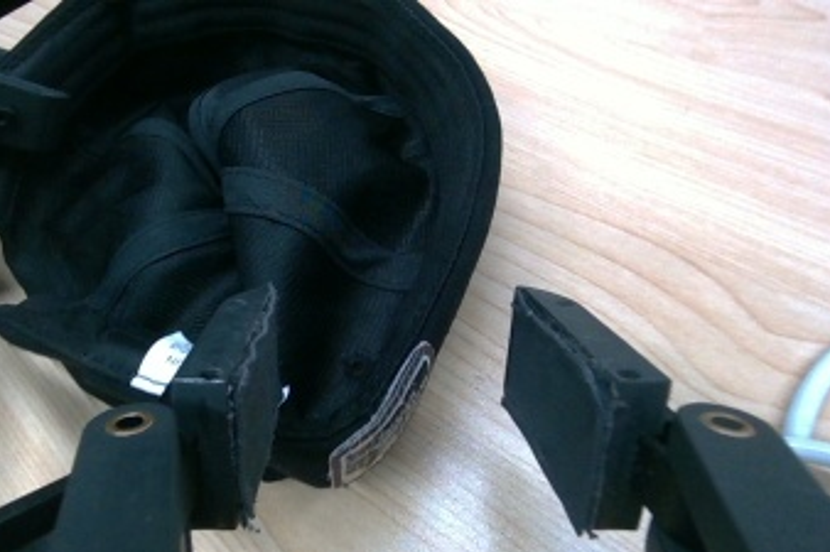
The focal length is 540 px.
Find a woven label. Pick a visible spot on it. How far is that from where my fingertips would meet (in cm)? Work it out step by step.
Where the fingertips would meet: pixel (392, 325), depth ≈ 11.2 cm
Woven label: pixel (364, 447), depth ≈ 12.8 cm
Ahead = object depth - fingertip depth = 12.8 - 11.2 = 1.6 cm
Right of the fingertips ≈ -0.5 cm
Down from the fingertips ≈ 3.0 cm
Distance = sqrt(ahead^2 + right^2 + down^2) = sqrt(1.6^2 + (-0.5)^2 + 3.0^2) = 3.4 cm
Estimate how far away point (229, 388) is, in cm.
7.0
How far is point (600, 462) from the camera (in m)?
0.073
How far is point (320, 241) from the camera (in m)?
0.155
